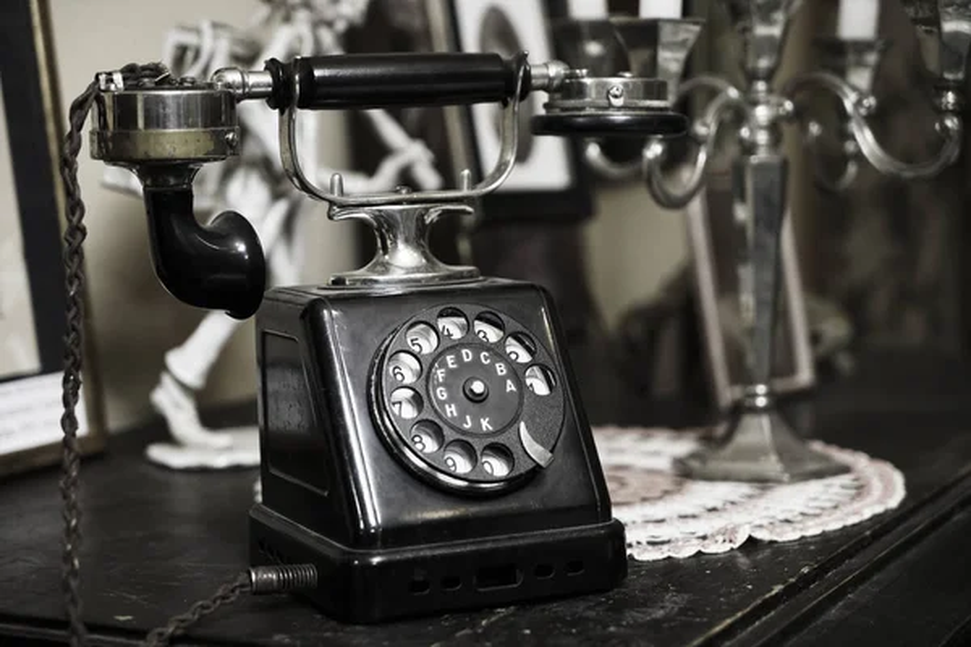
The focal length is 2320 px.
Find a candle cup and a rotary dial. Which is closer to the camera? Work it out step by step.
Candle cup: at (657, 47), depth ≈ 142.0 cm
Rotary dial: at (468, 398), depth ≈ 119.9 cm
Comparison: 119.9 < 142.0
Answer: rotary dial
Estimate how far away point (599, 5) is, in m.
1.423
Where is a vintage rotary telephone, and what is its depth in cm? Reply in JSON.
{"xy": [390, 345], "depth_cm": 119.4}
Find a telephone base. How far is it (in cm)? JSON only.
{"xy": [444, 570], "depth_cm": 116.3}
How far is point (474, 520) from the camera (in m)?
1.175
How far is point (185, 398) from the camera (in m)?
1.603
